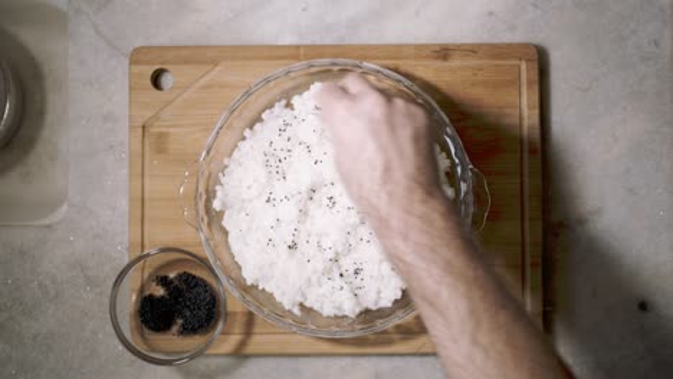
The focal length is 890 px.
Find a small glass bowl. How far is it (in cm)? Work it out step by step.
Pixel: (145, 284)
Opposite edges: (158, 249), (164, 363)
Size in the image = sqrt((164 - 158)^2 + (363 - 249)^2) = 114 px
Physical size ≈ 10.5 cm
Depth = focal length * physical size / size in the image = 890 * 10.5 / 114 = 82.0 cm
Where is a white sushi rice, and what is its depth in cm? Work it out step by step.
Pixel: (302, 218)
Opposite edges: (256, 124), (354, 313)
Size in the image = sqrt((354 - 256)^2 + (313 - 124)^2) = 213 px
Physical size ≈ 18.3 cm
Depth = focal length * physical size / size in the image = 890 * 18.3 / 213 = 76.5 cm
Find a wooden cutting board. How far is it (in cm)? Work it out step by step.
Pixel: (435, 68)
Opposite edges: (130, 151), (538, 165)
Size in the image = sqrt((538 - 130)^2 + (165 - 151)^2) = 408 px
Physical size ≈ 37.3 cm
Depth = focal length * physical size / size in the image = 890 * 37.3 / 408 = 81.4 cm
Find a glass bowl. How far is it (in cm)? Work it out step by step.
Pixel: (235, 134)
Opposite edges: (209, 254), (439, 111)
Size in the image = sqrt((439 - 209)^2 + (254 - 111)^2) = 271 px
Physical size ≈ 24.3 cm
Depth = focal length * physical size / size in the image = 890 * 24.3 / 271 = 79.8 cm
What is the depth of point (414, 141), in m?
0.713
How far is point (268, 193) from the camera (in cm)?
76.3
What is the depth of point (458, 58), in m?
0.813
